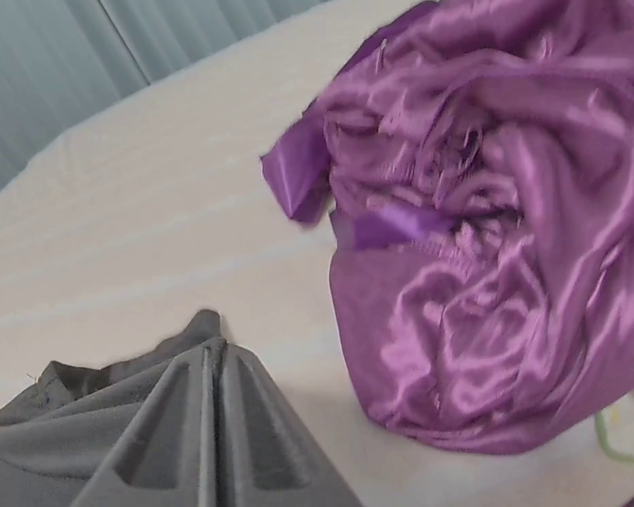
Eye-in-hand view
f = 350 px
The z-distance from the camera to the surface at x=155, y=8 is one thousand forty-five millimetres.
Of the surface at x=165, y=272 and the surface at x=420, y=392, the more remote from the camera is the surface at x=165, y=272.
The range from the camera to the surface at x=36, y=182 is six hundred thirty millimetres.
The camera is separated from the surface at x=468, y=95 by one hundred forty-seven millimetres.
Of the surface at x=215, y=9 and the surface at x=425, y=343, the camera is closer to the surface at x=425, y=343.
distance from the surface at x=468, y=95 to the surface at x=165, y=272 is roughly two hundred twenty-nine millimetres
